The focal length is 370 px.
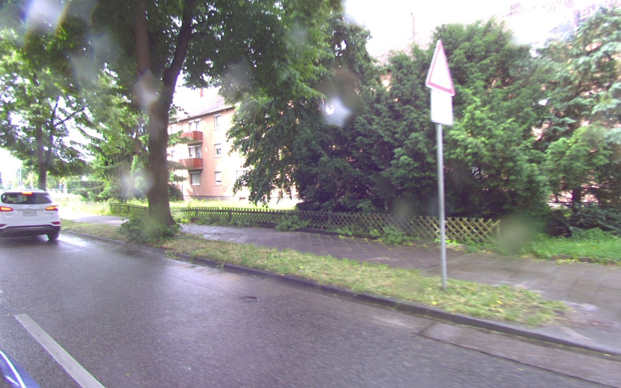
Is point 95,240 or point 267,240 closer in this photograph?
point 267,240

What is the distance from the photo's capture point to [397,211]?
11048mm

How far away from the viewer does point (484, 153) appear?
8.35m

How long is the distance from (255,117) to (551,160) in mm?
12855

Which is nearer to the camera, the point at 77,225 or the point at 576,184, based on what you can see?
the point at 576,184

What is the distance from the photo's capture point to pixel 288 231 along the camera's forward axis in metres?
12.4

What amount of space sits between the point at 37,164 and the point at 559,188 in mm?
22408

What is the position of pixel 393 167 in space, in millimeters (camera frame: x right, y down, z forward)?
(2432, -739, 10839)

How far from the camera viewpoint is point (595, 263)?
23.0ft

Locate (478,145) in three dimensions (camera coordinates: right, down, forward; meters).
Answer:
(3.72, -1.04, 8.20)

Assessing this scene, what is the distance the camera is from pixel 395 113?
37.2 ft

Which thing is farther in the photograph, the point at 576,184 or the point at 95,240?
the point at 95,240

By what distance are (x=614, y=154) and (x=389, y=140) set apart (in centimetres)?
570

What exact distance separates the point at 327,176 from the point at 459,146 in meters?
4.86

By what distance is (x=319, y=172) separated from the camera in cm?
1294

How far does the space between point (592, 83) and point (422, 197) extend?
5.76 metres

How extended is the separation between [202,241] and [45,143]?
15.2 metres

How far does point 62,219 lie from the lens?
36.9ft

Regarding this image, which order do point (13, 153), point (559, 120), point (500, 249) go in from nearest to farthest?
point (500, 249), point (559, 120), point (13, 153)

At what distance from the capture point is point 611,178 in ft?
29.7

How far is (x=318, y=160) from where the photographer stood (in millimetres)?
14004

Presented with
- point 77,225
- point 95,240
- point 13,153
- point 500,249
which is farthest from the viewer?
point 13,153

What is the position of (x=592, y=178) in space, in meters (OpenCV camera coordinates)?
(6.73, -0.37, 8.87)
